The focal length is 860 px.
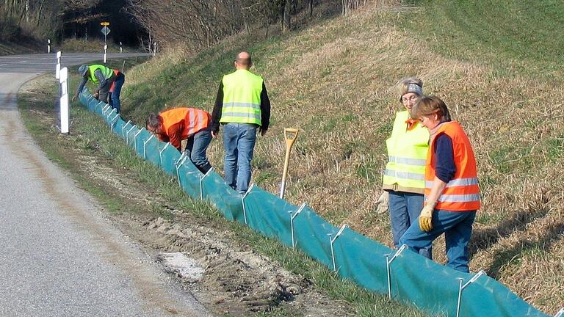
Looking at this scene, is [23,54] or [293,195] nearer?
[293,195]

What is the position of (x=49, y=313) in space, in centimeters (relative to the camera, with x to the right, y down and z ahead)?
(-152, 102, 562)

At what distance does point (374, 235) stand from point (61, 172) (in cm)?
475

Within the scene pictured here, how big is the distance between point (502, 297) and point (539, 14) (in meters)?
19.9

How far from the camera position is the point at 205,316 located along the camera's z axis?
18.7ft

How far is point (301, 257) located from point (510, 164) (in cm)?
314

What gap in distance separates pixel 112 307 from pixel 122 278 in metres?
0.74

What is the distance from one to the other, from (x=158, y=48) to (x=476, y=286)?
3212cm

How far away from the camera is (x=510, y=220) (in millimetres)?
7941

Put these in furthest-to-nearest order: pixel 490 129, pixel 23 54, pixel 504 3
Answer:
pixel 23 54, pixel 504 3, pixel 490 129

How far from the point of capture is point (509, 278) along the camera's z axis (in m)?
6.94

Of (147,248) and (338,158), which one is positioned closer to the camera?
(147,248)

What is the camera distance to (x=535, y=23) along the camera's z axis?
2216cm

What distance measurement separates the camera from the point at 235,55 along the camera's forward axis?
26.1 m

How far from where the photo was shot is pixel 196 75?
82.2 feet

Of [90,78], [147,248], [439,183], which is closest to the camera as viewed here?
[439,183]

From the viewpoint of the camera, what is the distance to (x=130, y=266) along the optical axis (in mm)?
6883

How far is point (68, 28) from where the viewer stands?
68.7m

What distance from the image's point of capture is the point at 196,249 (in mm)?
7535

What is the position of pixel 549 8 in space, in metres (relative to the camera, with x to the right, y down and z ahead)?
(7.65, -4.29, 24.48)

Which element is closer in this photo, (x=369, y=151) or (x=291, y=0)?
(x=369, y=151)

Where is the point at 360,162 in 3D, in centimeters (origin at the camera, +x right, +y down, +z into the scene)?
(107, 5, 1163)

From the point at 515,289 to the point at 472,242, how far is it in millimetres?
1093
